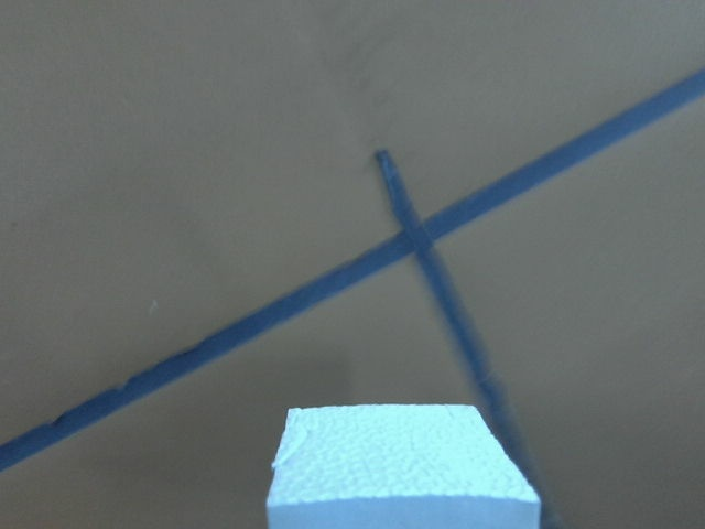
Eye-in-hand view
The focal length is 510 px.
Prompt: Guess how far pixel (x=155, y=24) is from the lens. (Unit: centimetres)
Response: 20.4

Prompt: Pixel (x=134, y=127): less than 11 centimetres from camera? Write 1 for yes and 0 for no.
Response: 0

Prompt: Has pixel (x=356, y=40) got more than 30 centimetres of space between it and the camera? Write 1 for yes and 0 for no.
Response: 0

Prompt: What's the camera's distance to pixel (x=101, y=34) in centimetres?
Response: 20.3

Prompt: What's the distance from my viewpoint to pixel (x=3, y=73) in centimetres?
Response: 20.3

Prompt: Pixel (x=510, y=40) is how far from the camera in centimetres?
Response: 20.8

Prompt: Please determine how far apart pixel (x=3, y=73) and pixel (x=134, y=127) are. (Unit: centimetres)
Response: 5.6

